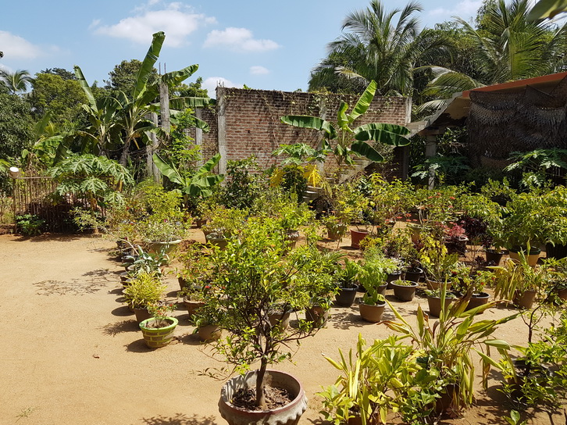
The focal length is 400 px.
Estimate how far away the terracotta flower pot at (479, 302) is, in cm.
532.8
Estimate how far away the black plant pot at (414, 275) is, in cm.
647.7
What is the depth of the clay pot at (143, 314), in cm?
485.9
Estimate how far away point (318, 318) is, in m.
4.734
